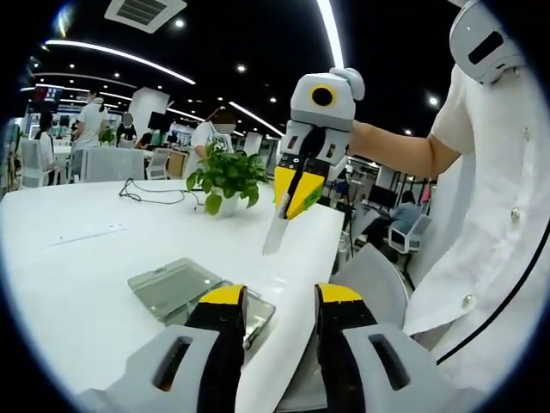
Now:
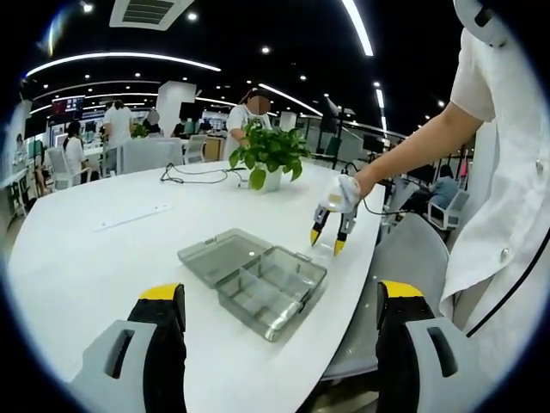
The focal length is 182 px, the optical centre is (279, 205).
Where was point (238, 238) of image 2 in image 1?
[188, 269]
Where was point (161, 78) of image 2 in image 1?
[137, 83]
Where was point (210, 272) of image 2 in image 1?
[158, 304]
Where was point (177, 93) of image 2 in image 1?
[150, 101]
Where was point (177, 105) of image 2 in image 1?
[148, 114]
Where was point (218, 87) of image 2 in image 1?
[190, 100]
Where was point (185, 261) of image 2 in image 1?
[135, 290]
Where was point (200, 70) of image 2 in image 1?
[176, 81]
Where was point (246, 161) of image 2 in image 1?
[202, 185]
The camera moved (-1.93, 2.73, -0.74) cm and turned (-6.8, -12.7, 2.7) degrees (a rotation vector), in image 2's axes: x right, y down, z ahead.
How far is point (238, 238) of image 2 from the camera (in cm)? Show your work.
Same point in image 1: (188, 269)
Lens distortion: too large to triangulate
Depth by eye ≈ 39.4 cm
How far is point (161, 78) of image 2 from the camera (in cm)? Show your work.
Same point in image 1: (137, 83)
Lens distortion: too large to triangulate
Depth by eye ≈ 343.0 cm
